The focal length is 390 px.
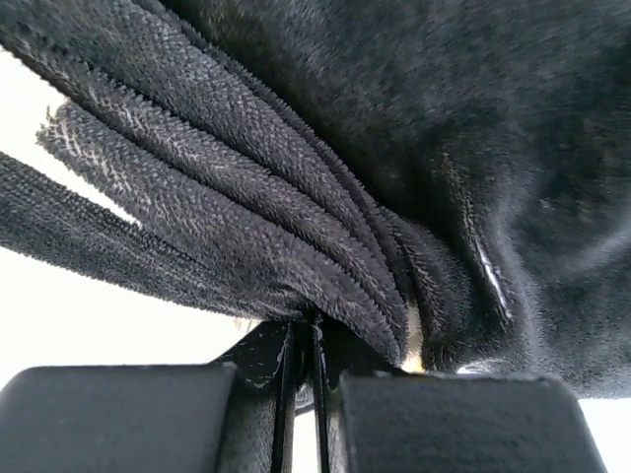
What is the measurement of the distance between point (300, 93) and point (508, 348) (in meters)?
0.111

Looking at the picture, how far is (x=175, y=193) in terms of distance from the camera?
86 mm

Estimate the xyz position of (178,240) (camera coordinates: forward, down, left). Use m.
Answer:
(0.087, 0.000, 0.031)

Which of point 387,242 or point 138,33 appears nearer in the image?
point 138,33

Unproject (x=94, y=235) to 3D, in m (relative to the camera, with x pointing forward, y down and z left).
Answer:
(0.088, -0.001, 0.051)

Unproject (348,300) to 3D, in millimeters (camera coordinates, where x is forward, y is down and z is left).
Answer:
(96, 15, -8)

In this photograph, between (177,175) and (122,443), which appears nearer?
(122,443)

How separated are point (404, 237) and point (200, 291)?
0.068 m

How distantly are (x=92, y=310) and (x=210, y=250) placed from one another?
0.163m

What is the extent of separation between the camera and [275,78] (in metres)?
0.104

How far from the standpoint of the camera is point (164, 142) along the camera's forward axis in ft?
0.284

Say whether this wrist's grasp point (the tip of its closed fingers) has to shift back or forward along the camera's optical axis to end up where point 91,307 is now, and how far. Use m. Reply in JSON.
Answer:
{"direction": "forward", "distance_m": 0.063}

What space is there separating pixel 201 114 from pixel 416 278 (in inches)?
3.25

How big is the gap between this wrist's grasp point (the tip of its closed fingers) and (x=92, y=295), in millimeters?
136

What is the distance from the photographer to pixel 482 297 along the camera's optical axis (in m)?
0.133

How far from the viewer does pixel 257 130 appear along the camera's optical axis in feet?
0.308

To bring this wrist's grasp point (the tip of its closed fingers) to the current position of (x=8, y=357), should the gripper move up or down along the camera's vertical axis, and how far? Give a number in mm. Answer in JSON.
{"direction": "down", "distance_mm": 52}

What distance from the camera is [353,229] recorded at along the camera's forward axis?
0.105 m

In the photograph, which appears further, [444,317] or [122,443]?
[444,317]

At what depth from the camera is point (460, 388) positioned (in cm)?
3.3

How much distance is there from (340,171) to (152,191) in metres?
0.052

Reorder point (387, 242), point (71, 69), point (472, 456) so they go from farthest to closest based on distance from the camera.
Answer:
point (387, 242), point (71, 69), point (472, 456)

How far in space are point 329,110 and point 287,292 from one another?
0.053 metres

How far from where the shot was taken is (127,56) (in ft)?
0.271

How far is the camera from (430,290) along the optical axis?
129 mm

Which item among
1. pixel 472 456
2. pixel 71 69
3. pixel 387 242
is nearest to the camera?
pixel 472 456

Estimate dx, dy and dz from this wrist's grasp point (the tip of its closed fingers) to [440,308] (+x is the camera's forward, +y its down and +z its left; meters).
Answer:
(-0.018, 0.003, -0.046)
